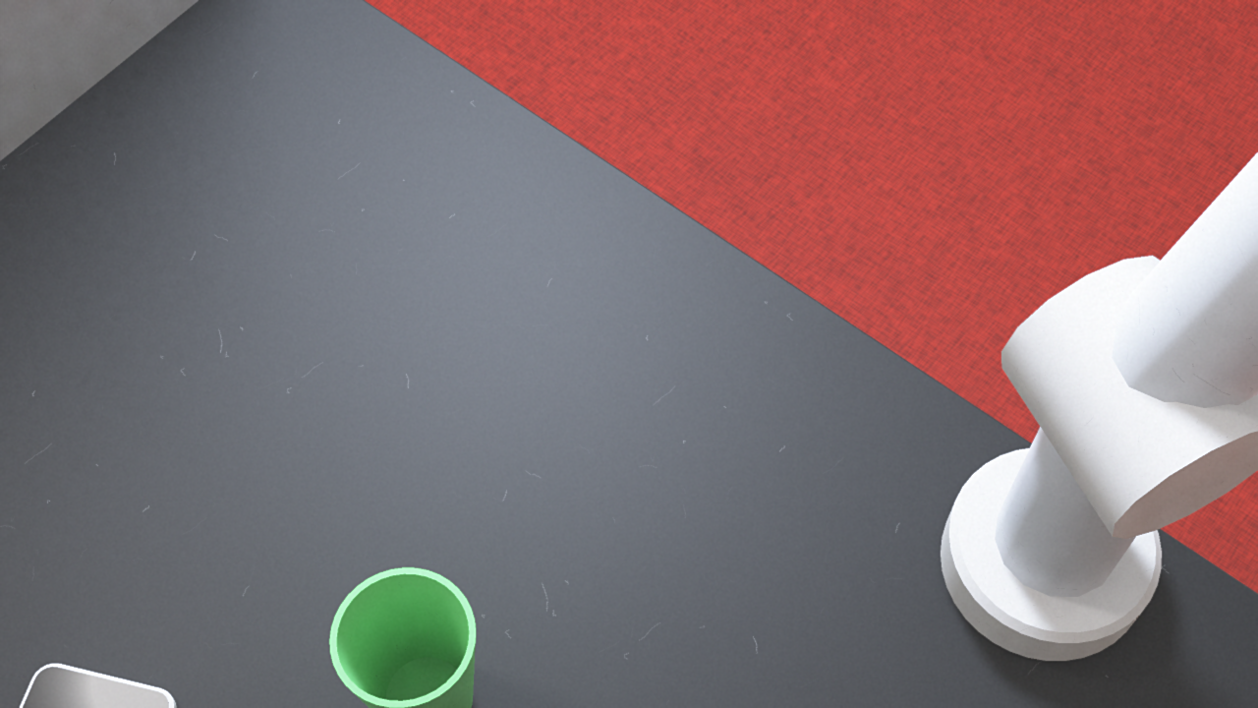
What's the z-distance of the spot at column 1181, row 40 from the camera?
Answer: 1.889 m
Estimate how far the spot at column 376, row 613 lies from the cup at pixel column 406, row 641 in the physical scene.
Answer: 0.042 m
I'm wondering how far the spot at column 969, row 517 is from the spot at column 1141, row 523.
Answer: 0.153 m
